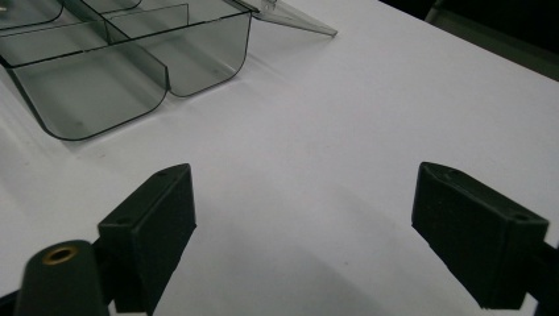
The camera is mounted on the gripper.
Query: I need the actual distance from point (166, 24) to point (477, 140), not the on-screen one.
[A] 975 millimeters [B] 380 millimeters [C] 609 millimeters [D] 237 millimeters
Result: [D] 237 millimeters
Query: What is the depth value of point (166, 24)?
[A] 121 millimeters [B] 74 millimeters [C] 199 millimeters [D] 329 millimeters
Result: [C] 199 millimeters
Query: What is the distance between the camera and point (350, 292)?
[A] 116 millimeters [B] 57 millimeters
Result: [A] 116 millimeters
Query: So how far away from us is point (477, 140) in this picture?
[A] 207 millimeters [B] 55 millimeters [C] 106 millimeters [D] 28 millimeters
Result: [A] 207 millimeters
Query: Who's closer to the camera, point (318, 302) or point (356, 104)?
[A] point (356, 104) [B] point (318, 302)
Result: [B] point (318, 302)
Query: How do point (224, 73) and point (132, 38) compare, which is closer to the camera?
[A] point (132, 38) [B] point (224, 73)
Result: [A] point (132, 38)
